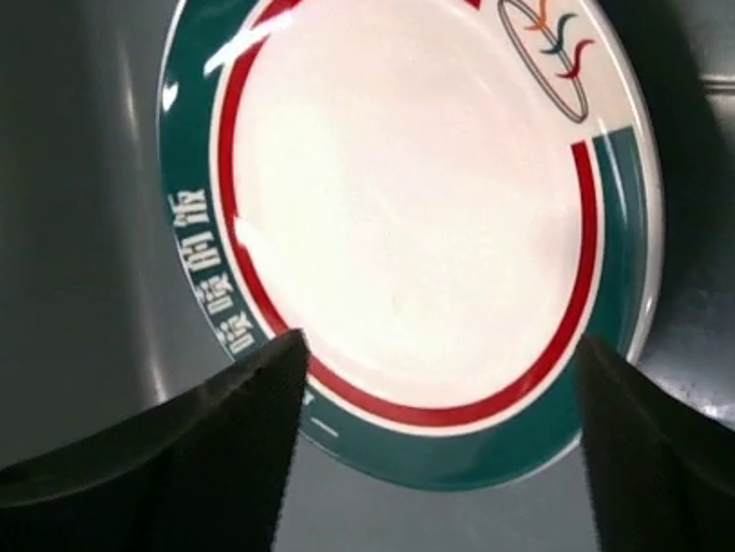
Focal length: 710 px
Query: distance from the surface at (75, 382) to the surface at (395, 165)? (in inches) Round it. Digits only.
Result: 8
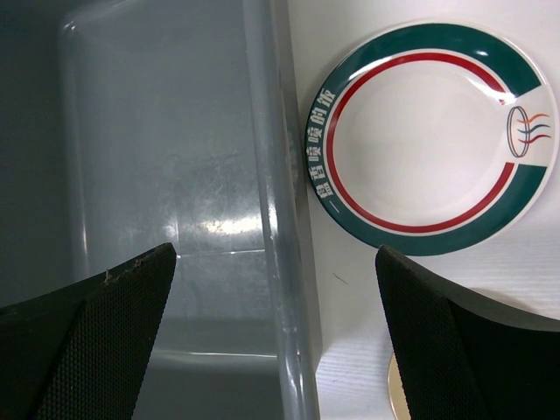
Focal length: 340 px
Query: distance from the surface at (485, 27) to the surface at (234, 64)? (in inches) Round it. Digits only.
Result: 9
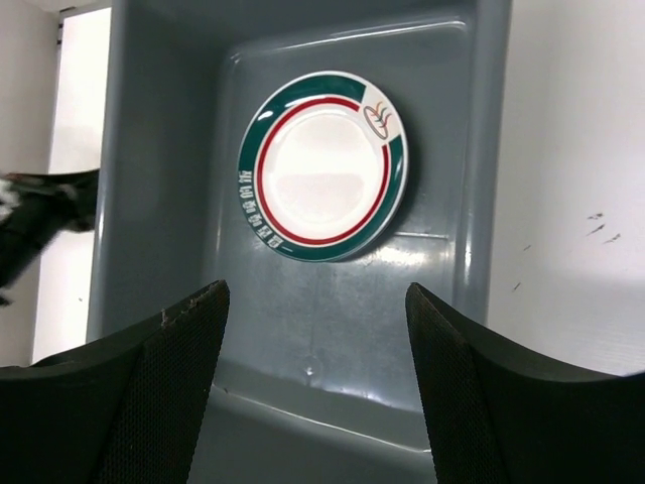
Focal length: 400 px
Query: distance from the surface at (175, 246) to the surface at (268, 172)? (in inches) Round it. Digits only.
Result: 6
